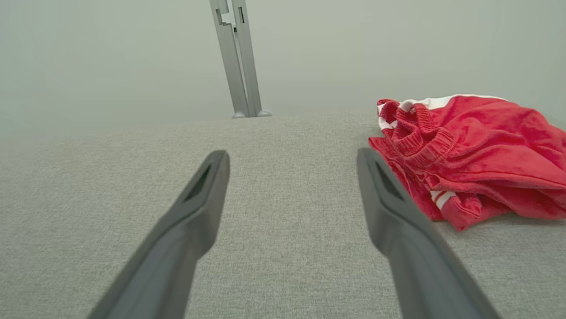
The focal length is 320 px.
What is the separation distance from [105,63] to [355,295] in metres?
0.827

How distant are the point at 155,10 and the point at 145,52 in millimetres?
111

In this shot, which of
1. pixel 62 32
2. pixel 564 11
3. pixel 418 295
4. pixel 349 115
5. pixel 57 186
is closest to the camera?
pixel 418 295

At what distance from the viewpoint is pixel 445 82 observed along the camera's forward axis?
75.5cm

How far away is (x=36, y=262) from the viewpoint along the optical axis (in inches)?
12.08

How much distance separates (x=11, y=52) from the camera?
796 mm

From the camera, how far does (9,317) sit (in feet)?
0.873

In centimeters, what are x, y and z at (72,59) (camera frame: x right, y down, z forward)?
(-54.8, -25.8, 79.6)

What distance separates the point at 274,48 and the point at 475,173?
57.9 centimetres

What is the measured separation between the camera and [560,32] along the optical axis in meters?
0.667

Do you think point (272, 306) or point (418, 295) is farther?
point (272, 306)

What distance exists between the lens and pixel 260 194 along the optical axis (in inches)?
13.72

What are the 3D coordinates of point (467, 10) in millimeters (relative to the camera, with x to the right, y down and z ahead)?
(402, -323, 659)

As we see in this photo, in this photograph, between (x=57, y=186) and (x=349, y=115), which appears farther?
(x=349, y=115)

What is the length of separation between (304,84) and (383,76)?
0.632 feet

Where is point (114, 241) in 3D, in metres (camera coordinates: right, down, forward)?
(-0.165, 0.080, 0.316)

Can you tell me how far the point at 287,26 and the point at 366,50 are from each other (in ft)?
0.634

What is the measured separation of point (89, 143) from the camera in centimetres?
50.5

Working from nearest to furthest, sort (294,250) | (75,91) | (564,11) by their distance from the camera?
(294,250), (564,11), (75,91)

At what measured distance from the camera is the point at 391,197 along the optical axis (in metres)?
0.087

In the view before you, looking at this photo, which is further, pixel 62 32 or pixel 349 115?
pixel 62 32

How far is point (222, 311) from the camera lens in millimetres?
253

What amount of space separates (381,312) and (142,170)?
1.055 ft
